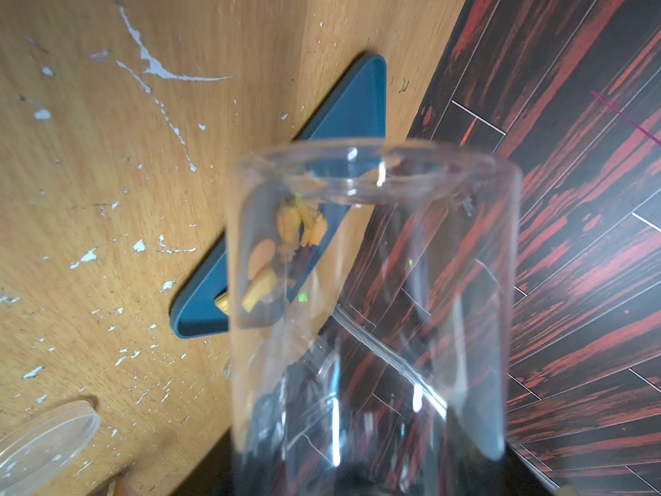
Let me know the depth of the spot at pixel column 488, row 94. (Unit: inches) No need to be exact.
17 in.
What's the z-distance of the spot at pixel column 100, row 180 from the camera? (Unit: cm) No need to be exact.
15 cm.
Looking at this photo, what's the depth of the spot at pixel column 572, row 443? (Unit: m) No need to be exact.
0.69 m.
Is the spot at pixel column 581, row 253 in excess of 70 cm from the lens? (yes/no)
No.
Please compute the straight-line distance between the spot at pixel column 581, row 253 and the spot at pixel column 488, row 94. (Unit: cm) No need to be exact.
31 cm.
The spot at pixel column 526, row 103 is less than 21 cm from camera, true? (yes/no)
No.
